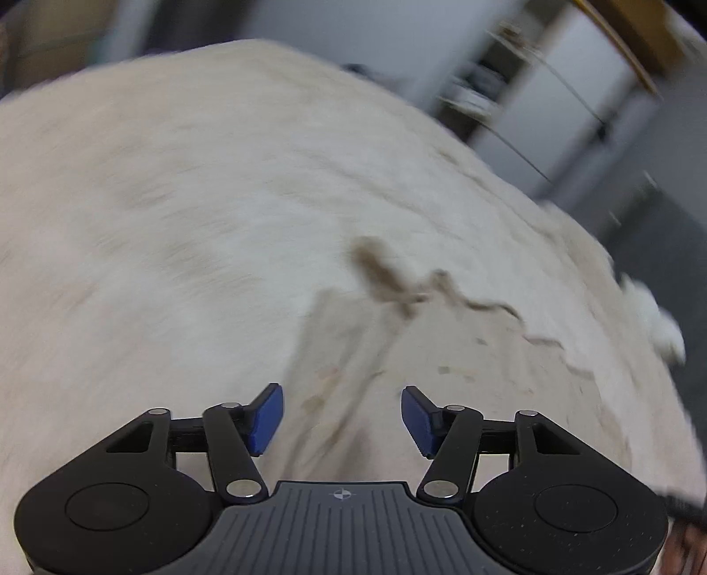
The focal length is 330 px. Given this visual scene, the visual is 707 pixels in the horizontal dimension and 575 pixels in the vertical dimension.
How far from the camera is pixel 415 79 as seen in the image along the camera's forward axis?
1.668 metres

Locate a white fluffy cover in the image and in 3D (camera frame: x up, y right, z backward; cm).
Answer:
(176, 199), at (9.6, -14.0, -24.8)

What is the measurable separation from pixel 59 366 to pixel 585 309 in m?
1.042

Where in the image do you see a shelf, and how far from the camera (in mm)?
(480, 101), 1568 mm

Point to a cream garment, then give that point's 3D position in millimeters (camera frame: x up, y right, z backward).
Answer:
[397, 362], at (-41, 46, -257)

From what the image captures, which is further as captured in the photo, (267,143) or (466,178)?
(466,178)

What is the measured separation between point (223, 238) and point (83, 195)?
13.2 cm

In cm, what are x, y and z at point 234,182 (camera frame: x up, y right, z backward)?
(12.9, -10.6, -30.4)

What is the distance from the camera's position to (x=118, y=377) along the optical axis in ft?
0.489

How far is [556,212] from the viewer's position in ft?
3.839

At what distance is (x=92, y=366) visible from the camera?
14.3cm

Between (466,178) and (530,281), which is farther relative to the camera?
(466,178)

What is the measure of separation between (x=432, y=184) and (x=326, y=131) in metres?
0.251

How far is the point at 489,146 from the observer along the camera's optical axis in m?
1.705

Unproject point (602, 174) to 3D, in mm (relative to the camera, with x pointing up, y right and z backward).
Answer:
(929, 1805, -1569)

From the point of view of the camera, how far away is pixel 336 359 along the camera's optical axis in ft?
0.780

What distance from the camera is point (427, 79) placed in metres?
1.658

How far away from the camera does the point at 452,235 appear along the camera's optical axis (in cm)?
50.7

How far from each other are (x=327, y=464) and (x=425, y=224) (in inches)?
15.22

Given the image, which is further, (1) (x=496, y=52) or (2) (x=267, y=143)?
(1) (x=496, y=52)
